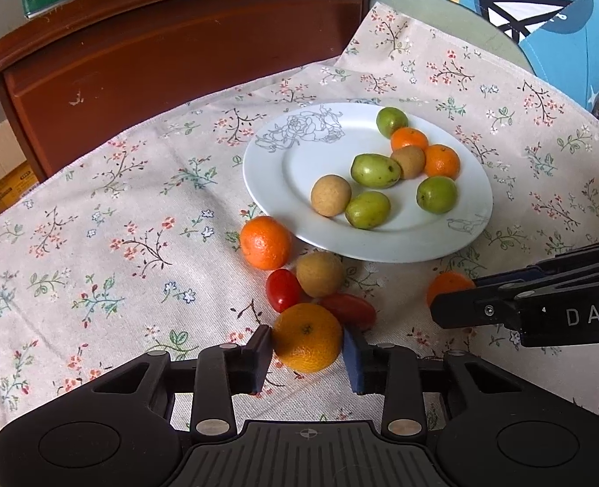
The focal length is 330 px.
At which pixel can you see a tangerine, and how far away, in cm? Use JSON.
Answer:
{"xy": [307, 336], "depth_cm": 13.7}

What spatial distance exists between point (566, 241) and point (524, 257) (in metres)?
0.065

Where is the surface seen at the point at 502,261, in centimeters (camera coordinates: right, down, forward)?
(15.0, 1.3, 20.9)

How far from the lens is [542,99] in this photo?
0.256 m

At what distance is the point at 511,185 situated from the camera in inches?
10.32

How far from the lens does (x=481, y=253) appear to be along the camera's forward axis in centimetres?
21.5

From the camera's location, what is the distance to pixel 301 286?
0.597 ft

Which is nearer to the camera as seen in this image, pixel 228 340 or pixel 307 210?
pixel 228 340

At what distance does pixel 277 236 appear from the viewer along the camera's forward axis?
0.629 feet

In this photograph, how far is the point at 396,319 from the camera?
0.183m

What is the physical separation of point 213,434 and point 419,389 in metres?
0.051

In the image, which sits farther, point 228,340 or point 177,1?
point 177,1

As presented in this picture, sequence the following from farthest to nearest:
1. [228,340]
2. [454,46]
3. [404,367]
1. [454,46]
2. [228,340]
3. [404,367]

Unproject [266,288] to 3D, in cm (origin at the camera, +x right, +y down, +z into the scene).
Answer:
(-1.9, 2.6, 18.6)

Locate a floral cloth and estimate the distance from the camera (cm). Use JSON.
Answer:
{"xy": [111, 257], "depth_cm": 21.3}

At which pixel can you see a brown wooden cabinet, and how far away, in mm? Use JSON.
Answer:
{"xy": [177, 59], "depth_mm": 284}

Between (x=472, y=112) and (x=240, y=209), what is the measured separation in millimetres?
301

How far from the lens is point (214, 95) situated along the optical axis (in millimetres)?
338

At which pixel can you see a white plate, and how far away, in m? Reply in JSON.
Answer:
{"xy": [274, 178], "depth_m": 0.246}

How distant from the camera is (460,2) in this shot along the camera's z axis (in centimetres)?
27.0

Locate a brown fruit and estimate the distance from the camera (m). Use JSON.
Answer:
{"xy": [319, 273], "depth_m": 0.178}

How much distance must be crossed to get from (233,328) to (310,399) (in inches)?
2.34

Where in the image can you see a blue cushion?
(550,15)
